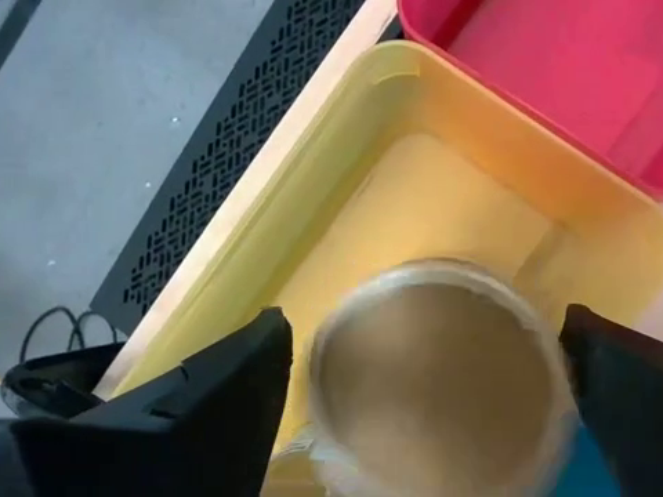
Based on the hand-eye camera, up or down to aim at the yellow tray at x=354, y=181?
up
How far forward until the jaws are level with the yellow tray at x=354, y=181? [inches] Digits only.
4.8
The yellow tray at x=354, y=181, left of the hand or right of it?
left
